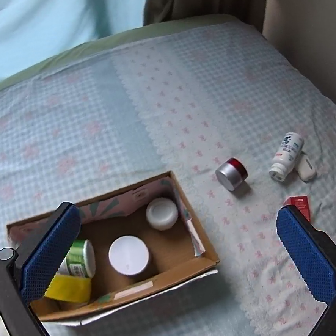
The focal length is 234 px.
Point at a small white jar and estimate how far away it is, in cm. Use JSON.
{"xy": [163, 213], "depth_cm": 38.6}
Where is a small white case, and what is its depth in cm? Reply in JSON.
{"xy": [307, 167], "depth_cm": 46.1}
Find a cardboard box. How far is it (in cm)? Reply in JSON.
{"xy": [202, 241], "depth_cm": 32.4}
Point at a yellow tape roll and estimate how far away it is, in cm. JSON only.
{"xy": [68, 288], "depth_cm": 27.2}
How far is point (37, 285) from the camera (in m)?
0.063
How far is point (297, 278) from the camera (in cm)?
34.7
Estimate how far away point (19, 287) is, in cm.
5.3
